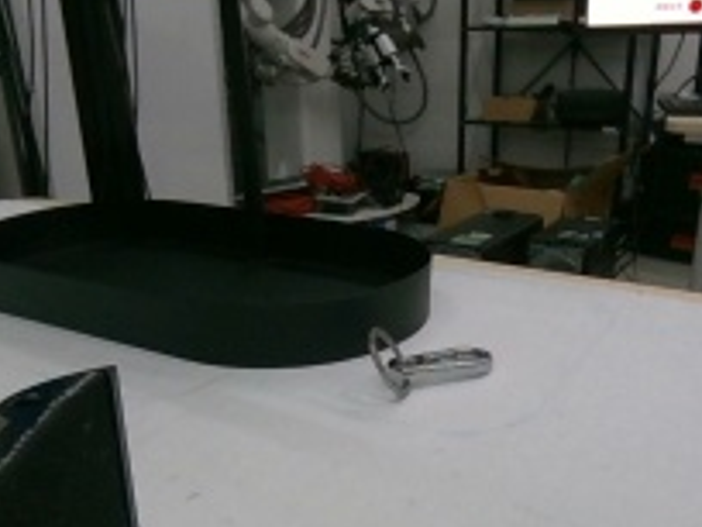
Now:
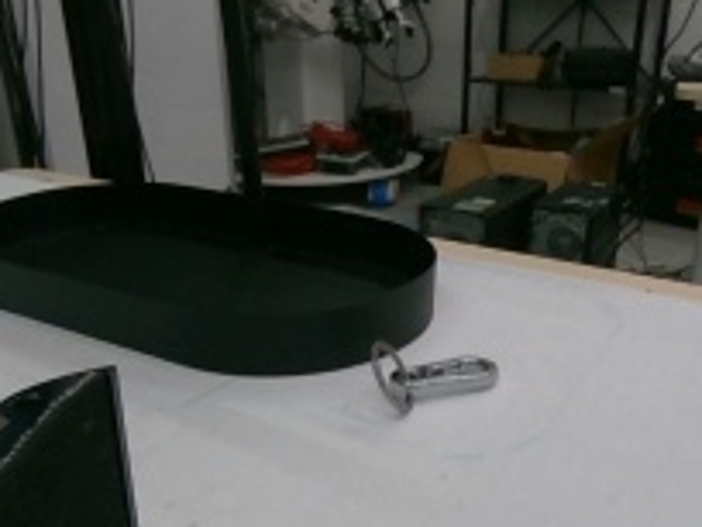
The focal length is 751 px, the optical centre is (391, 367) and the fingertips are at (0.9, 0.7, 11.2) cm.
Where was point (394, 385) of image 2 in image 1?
[393, 371]
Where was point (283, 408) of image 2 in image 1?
[284, 394]
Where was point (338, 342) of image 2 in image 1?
[337, 336]
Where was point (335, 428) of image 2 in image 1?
[335, 411]
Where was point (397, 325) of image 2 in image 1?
[394, 319]
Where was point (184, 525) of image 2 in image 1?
[187, 494]
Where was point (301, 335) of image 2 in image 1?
[301, 329]
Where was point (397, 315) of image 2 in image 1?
[395, 305]
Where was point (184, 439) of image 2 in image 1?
[186, 421]
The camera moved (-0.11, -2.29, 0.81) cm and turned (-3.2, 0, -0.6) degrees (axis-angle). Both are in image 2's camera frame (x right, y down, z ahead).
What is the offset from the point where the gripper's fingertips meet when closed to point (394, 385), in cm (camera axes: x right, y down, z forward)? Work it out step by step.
Match in image 1: (393, 371)
Lens distortion: small
Without the rotation = (393, 371) rotated by (3.2, 0, 0.6) degrees = (393, 329)
Parallax in y = 329 - 385 = -56 px
Pixels from centre = 329 - 367 = -38 px
Depth = (focal length * move down - pixels from centre * move ahead) / parallax = (751 * (-2.29) - (-38) * 0.81) / (-56) = (-1719.79 - (-30.78)) / (-56) = -1689.01 / (-56) = 30.2 cm
Right of the camera = (x - centre x) * depth / focal length = (394 - 391) * 30.2 / 751 = 0.1 cm
Down from the camera = (y - centre y) * depth / focal length = (385 - 367) * 30.2 / 751 = 0.7 cm
From the fingertips = (right, down, depth) - fingertips = (0.1, 0.7, 30.2) - (0.9, 0.7, 11.2) = (-0.8, 0.0, 19.0) cm
Between the fingers? no
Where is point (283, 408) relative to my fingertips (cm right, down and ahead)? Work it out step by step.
Match in image 1: (284, 394)
Lens distortion: small
Without the rotation = (284, 394) rotated by (3.2, 0, 0.6) degrees = (284, 351)
Parallax in y = 351 - 408 = -57 px
Pixels from centre = 351 - 367 = -16 px
Depth = (focal length * move down - pixels from centre * move ahead) / parallax = (751 * (-2.29) - (-16) * 0.81) / (-57) = (-1719.79 - (-12.96)) / (-57) = -1706.83 / (-57) = 29.9 cm
Right of the camera = (x - centre x) * depth / focal length = (283 - 391) * 29.9 / 751 = -4.3 cm
Down from the camera = (y - centre y) * depth / focal length = (408 - 367) * 29.9 / 751 = 1.6 cm
From the fingertips = (right, down, depth) - fingertips = (-4.3, 1.6, 29.9) - (0.9, 0.7, 11.2) = (-5.2, 0.9, 18.7) cm
Between the fingers? no
